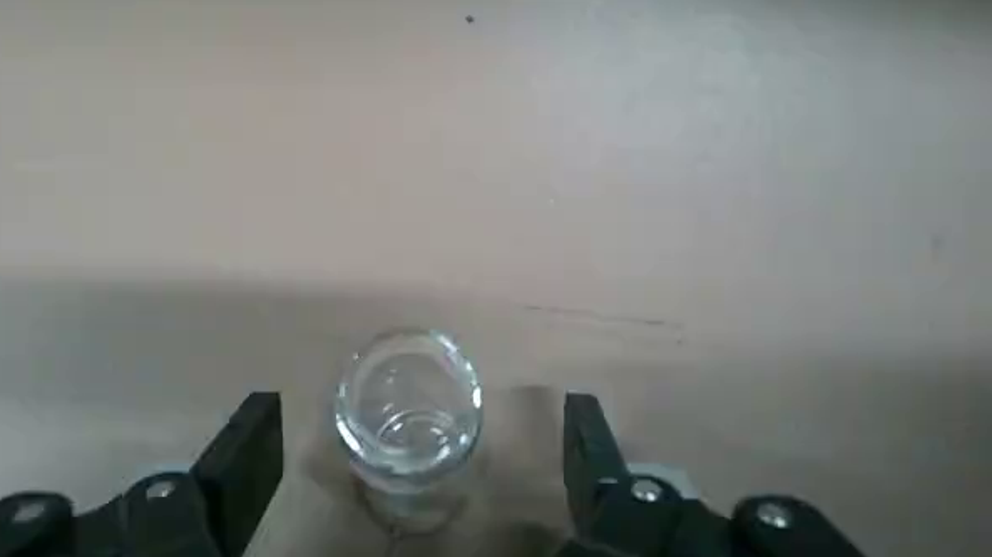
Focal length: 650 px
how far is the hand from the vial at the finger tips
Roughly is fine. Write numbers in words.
Forty-eight millimetres
